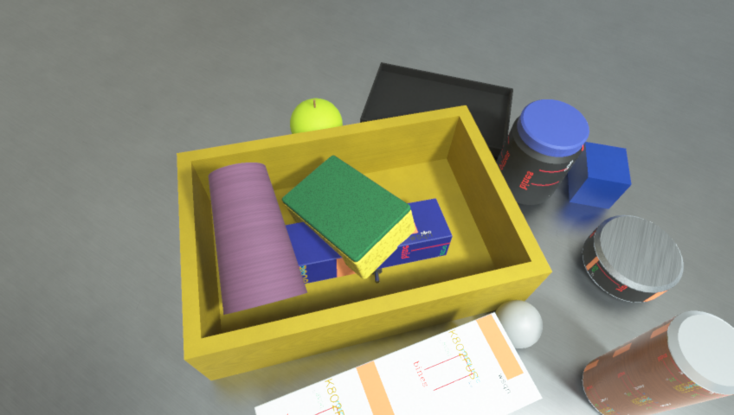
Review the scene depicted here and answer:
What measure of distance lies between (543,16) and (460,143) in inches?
14.06

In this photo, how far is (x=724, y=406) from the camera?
0.390 metres

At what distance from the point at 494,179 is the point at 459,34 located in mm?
333

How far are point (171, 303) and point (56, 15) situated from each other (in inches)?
20.40

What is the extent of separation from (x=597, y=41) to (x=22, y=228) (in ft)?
2.566

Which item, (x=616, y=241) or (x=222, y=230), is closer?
(x=222, y=230)

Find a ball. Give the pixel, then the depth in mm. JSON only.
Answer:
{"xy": [520, 322], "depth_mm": 382}

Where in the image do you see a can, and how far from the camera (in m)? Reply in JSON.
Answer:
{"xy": [632, 258], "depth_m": 0.427}

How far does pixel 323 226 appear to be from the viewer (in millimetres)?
394

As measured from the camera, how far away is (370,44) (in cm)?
64.1

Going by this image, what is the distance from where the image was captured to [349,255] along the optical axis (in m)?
0.370

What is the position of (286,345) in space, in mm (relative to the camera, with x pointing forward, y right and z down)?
(357, -65, 112)

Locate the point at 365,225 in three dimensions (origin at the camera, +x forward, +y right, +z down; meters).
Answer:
(0.385, -0.001, 0.015)

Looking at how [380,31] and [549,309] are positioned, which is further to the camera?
[380,31]

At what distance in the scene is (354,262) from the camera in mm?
374

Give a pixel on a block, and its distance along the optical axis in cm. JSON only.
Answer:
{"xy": [599, 175], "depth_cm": 46.4}

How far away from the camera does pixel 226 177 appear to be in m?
0.347

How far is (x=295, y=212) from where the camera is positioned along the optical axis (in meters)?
0.413

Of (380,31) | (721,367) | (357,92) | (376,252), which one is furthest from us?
(380,31)

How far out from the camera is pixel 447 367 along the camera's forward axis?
33.1 cm
